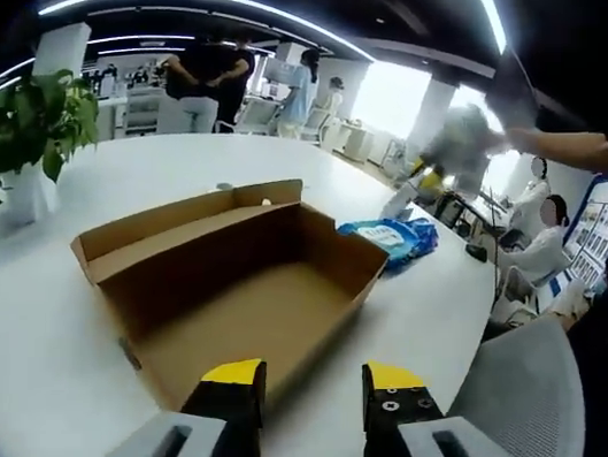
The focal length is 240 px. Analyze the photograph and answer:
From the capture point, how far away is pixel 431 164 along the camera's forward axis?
421 mm

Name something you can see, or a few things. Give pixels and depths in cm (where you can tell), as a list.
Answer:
- grey mesh chair (522, 412)
- potted plant (28, 130)
- brown cardboard shoe box (237, 286): 30.0 cm
- white table (28, 332)

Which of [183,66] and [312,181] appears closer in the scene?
[312,181]

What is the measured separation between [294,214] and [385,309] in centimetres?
19.7

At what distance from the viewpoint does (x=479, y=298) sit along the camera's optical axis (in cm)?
43.1

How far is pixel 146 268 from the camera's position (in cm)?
19.5

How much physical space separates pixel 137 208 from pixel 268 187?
258mm

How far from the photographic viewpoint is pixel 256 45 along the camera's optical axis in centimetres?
485.0

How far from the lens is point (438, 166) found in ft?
1.329

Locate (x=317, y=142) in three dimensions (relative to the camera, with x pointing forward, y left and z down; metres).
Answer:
(3.084, -0.175, -1.151)

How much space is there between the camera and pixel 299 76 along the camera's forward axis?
2.039 m

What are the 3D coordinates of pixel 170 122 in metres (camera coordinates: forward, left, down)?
(1.921, 1.282, -1.043)

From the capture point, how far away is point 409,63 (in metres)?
3.635

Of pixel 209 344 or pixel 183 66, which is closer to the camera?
pixel 209 344

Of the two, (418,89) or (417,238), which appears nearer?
(417,238)

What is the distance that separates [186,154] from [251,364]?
28.72 inches

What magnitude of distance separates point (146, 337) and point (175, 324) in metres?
0.038

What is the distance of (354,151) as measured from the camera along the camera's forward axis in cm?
417.6
